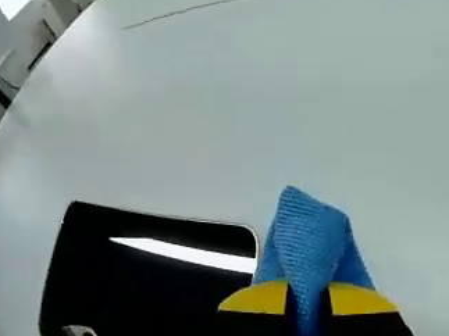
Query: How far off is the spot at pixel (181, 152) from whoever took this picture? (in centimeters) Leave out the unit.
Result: 26.3
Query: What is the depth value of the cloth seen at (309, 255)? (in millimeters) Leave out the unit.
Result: 99
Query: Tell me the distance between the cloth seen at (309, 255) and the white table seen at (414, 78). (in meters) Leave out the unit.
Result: 0.199
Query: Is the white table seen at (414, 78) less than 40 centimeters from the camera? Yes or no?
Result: Yes
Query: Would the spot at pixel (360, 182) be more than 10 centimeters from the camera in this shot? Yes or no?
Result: Yes
